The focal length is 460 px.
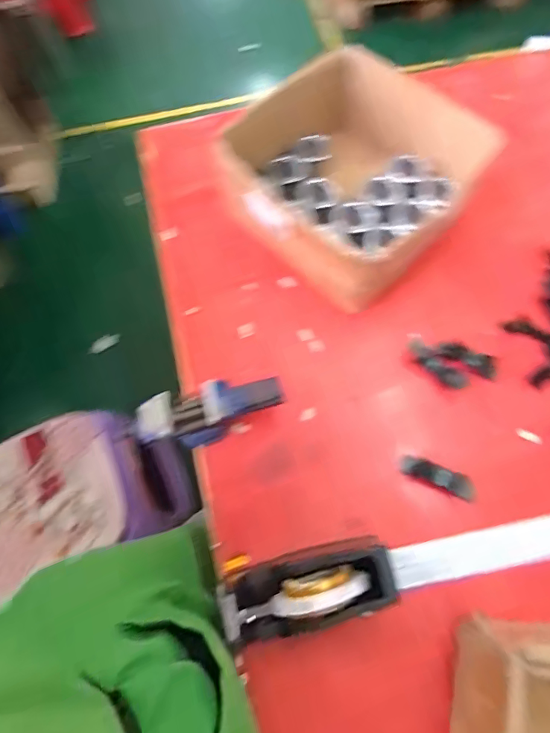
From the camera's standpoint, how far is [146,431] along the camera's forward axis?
614 mm

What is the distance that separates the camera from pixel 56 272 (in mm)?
1775

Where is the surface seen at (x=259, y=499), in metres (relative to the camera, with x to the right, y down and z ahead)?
(-0.018, 0.171, 0.668)

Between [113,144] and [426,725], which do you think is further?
[113,144]

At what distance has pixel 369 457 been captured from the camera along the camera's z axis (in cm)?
67.3

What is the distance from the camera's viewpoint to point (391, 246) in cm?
57.8

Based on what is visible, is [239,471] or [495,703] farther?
[239,471]

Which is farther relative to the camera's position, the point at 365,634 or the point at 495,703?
the point at 365,634

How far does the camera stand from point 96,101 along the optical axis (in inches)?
82.31

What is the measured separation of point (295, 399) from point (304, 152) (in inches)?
17.64

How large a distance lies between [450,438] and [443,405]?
0.05m

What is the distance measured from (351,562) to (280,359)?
0.957ft

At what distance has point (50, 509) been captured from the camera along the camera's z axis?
93.4cm

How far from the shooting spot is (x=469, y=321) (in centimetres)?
71.1

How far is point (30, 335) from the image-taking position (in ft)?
5.53

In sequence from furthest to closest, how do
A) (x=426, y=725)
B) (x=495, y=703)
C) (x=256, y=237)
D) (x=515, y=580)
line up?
(x=256, y=237), (x=515, y=580), (x=426, y=725), (x=495, y=703)

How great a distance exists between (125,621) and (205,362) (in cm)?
34.4

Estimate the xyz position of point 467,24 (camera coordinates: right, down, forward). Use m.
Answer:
(1.008, -1.794, 2.076)

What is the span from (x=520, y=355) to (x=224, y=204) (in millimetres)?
570

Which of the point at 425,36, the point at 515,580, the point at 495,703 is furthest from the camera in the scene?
the point at 425,36

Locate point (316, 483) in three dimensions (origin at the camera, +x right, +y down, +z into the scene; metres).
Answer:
(0.061, 0.152, 0.669)

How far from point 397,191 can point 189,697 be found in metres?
0.72

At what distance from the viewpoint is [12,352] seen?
5.394ft
